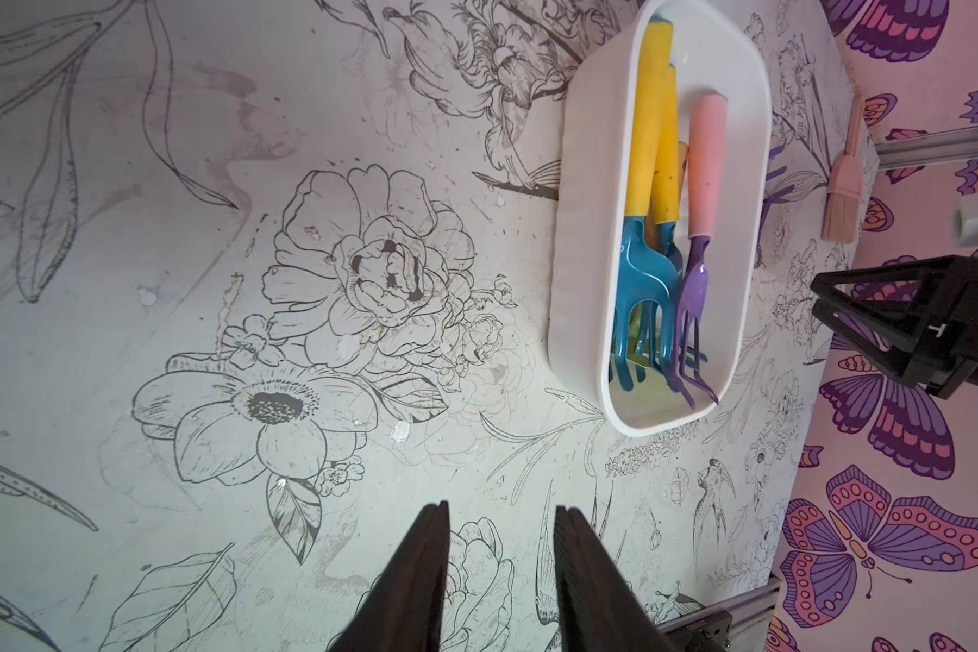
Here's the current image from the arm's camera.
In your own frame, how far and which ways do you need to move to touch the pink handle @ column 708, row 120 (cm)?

Right: 15.4 centimeters, up: 8.9 centimeters and forward: 24.6 centimeters.

